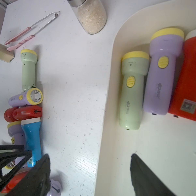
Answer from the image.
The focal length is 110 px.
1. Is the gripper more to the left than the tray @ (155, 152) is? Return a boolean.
true
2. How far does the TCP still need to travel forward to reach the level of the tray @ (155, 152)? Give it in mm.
about 66mm
